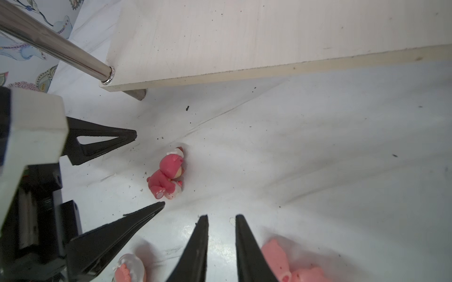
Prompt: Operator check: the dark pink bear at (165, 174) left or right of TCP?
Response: Confirmed: left.

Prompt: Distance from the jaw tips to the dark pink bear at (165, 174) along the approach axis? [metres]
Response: Looks like 0.107 m.

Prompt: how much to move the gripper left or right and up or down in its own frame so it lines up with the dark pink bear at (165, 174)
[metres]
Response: You'd move 0.073 m left and 0.056 m down.

